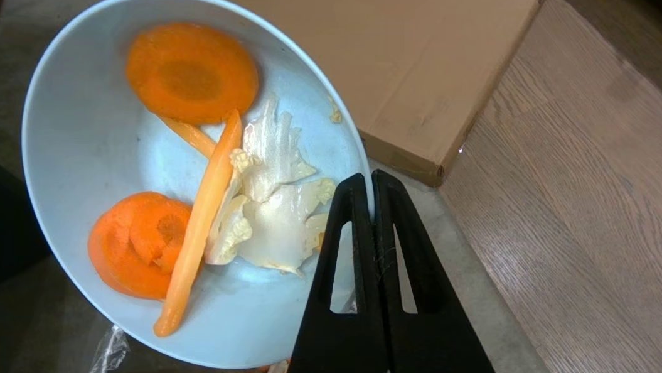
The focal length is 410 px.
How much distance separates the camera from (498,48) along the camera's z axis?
2.216 ft

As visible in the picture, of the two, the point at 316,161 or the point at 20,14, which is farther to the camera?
the point at 20,14

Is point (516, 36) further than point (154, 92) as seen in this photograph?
Yes

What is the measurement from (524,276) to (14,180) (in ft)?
2.355

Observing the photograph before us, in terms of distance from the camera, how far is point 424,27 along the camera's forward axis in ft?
2.331

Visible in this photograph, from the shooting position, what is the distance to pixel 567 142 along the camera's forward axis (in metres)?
0.670

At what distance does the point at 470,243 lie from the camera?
61.2cm

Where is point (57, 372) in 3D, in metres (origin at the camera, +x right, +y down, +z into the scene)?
(-0.410, 0.278, 0.598)

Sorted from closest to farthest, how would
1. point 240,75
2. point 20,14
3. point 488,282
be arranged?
point 240,75, point 488,282, point 20,14

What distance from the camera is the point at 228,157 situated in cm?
15.8

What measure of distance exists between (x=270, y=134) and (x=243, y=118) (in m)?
0.013

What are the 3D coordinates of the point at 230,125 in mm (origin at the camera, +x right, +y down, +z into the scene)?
(-40, -24, 161)

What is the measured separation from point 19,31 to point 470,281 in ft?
3.460

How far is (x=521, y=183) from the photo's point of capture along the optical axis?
0.646 metres

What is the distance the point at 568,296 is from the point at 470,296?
0.443ft

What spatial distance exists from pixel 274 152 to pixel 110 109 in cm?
7.3

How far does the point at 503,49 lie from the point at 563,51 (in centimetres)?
16.9

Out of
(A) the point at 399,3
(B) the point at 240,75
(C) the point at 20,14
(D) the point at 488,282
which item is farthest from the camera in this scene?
(C) the point at 20,14

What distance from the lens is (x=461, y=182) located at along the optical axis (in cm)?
66.0

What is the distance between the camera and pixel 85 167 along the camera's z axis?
17.2 cm

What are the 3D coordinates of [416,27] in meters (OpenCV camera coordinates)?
(0.150, -0.275, 0.712)

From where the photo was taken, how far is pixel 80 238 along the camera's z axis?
0.172 metres

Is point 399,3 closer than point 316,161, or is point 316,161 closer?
point 316,161
